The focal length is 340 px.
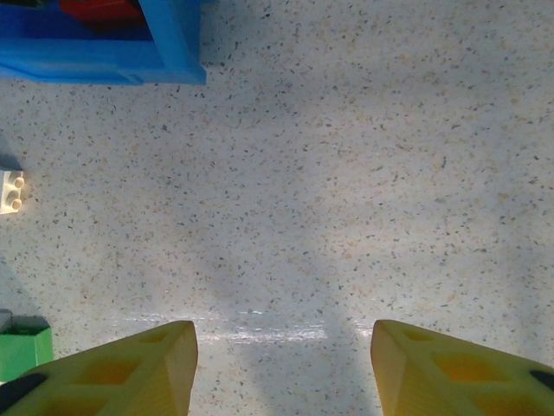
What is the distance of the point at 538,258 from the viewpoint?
0.741 ft

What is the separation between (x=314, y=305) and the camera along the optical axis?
242mm

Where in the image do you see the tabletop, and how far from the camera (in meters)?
(346,173), 0.230 meters

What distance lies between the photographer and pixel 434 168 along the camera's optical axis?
225 mm

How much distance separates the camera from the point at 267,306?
24.5 cm

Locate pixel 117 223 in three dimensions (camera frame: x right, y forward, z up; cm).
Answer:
(-11.8, 24.8, -0.9)

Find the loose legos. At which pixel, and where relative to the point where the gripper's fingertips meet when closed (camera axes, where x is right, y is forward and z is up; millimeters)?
[12,192], offset (-195, 151, 48)

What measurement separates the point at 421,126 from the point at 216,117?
5.42 inches

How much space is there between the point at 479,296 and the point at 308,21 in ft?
0.72

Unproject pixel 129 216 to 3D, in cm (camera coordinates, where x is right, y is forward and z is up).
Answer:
(-10.9, 24.6, -0.3)

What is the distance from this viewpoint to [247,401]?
255mm

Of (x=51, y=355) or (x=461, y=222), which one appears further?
(x=51, y=355)

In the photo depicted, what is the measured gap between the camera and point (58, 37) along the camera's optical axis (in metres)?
0.23

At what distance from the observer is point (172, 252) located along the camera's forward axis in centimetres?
24.7

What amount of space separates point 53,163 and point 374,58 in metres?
0.24

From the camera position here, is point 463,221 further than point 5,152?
No

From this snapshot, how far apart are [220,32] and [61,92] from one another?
122 millimetres

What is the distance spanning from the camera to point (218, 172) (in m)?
0.24

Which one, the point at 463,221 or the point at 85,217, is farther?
the point at 85,217
